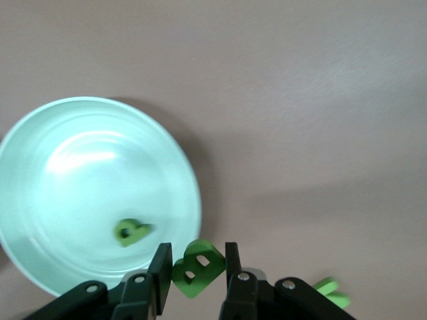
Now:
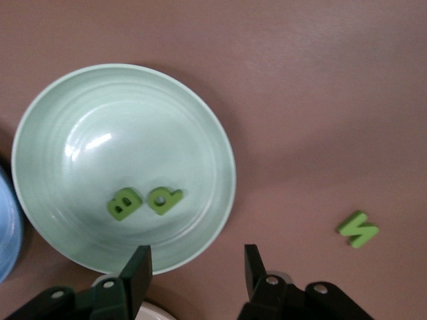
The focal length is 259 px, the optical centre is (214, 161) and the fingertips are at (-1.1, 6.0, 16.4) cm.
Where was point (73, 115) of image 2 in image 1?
[52, 143]
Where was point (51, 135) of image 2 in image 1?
[33, 157]
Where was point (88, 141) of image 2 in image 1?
[64, 168]
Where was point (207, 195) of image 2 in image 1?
[173, 233]
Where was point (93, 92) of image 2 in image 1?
[72, 123]
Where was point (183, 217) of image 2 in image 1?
[148, 251]
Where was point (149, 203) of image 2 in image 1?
[116, 232]
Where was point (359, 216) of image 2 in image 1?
[330, 283]
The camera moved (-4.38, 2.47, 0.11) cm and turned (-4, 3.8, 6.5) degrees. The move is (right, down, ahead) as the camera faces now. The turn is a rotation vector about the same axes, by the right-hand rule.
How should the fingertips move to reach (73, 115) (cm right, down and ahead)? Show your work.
Same point in image 1: (52, 143)
Lens distortion: small
Without the rotation = (52, 143) rotated by (4, -3.8, -6.5) degrees = (24, 144)
Disparity in x = 24 - 73 = -49 px
Pixels from centre = 24 - 214 = -190 px
Depth = (focal length × move right - pixels from centre × move ahead) / disparity = (259 × (-4.38) - (-190) × 0.11) / (-49) = (-1134.42 - (-20.9)) / (-49) = -1113.52 / (-49) = 22.7 cm
Right of the camera = (x - centre x) × depth / focal length = (73 - 214) × 22.7 / 259 = -12.4 cm
Down from the camera = (y - centre y) × depth / focal length = (115 - 161) × 22.7 / 259 = -4.0 cm
From the fingertips = (right, down, depth) - fingertips = (-12.4, -4.0, 22.7) - (-1.1, 6.0, 16.4) = (-11.3, -10.0, 6.3) cm
Between the fingers? no
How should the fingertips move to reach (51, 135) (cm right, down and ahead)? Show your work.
Same point in image 1: (33, 157)
Lens distortion: small
Without the rotation = (33, 157) rotated by (4, -3.8, -6.5) degrees = (6, 161)
Disparity in x = 6 - 51 = -45 px
Pixels from centre = 6 - 214 = -208 px
Depth = (focal length × move right - pixels from centre × move ahead) / disparity = (259 × (-4.38) - (-208) × 0.11) / (-45) = (-1134.42 - (-22.88)) / (-45) = -1111.54 / (-45) = 24.7 cm
Right of the camera ≈ -15.7 cm
Down from the camera ≈ -2.5 cm
From the fingertips = (right, down, depth) - fingertips = (-15.7, -2.5, 24.7) - (-1.1, 6.0, 16.4) = (-14.6, -8.5, 8.3) cm
Between the fingers? no
